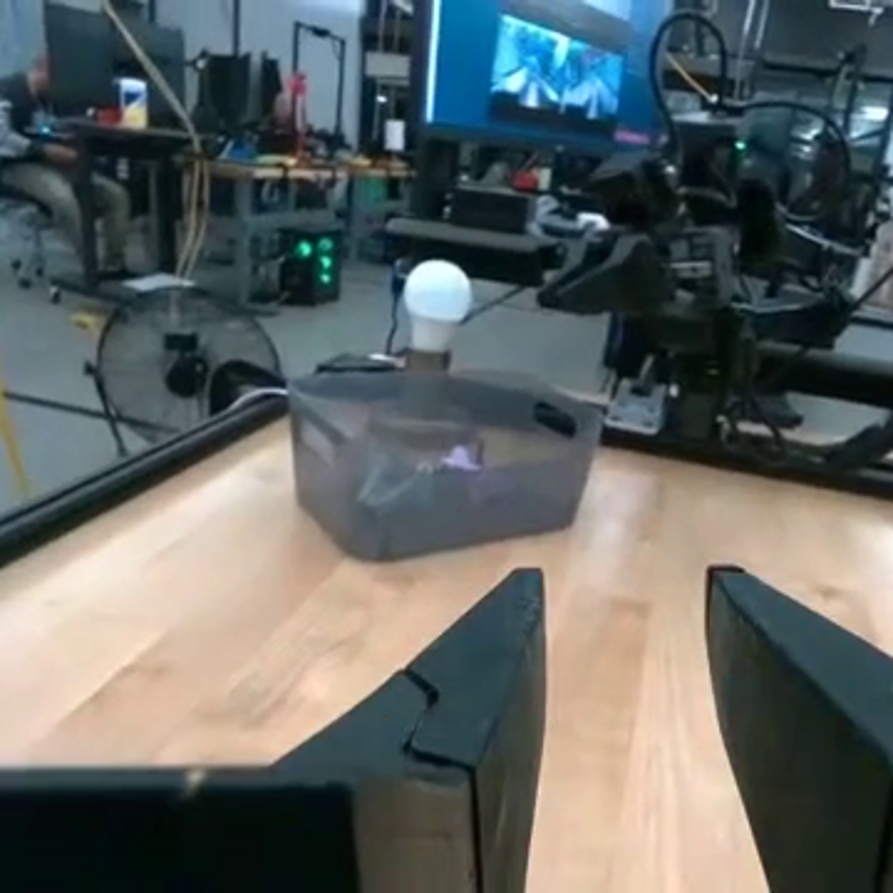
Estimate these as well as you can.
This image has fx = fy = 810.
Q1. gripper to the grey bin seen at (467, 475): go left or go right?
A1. left

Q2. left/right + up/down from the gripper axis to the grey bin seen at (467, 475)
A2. left: 2.4in; down: 5.0in

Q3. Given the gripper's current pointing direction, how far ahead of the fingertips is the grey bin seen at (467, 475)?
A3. about 14.6in

